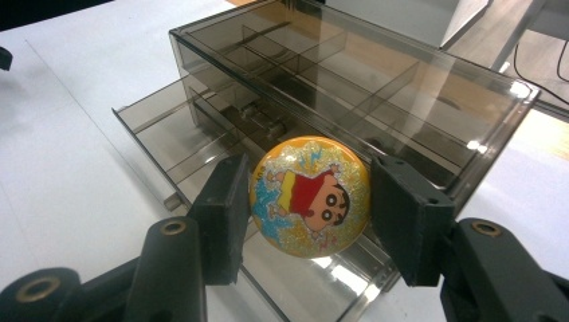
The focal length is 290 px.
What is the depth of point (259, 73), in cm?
19.7
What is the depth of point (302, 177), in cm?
8.8
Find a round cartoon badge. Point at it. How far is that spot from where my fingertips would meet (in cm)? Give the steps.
Where the fingertips would meet: pixel (307, 177), depth ≈ 11.2 cm
Round cartoon badge: pixel (309, 196), depth ≈ 8.8 cm
Ahead = object depth − fingertip depth = 8.8 − 11.2 = -2.4 cm
Right of the fingertips ≈ -0.1 cm
Down from the fingertips ≈ 0.4 cm
Straight-line distance = √(ahead² + right² + down²) = √((-2.4)² + (-0.1)² + 0.4²) = 2.4 cm
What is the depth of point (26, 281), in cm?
5.4
